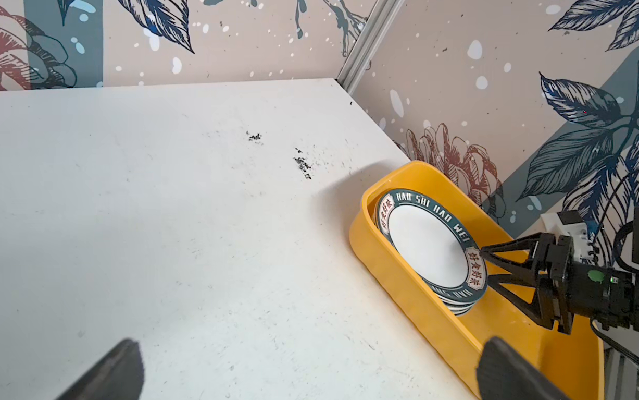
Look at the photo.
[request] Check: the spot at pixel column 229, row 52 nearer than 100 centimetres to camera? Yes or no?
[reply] Yes.
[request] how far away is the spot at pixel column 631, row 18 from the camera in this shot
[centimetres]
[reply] 51.1 centimetres.
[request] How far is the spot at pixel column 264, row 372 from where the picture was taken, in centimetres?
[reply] 36.7 centimetres.
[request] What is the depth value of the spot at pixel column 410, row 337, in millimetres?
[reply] 476 millimetres.
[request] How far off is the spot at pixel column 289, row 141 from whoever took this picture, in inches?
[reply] 24.1 inches.
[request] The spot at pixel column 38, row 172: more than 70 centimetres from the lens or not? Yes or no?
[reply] No.
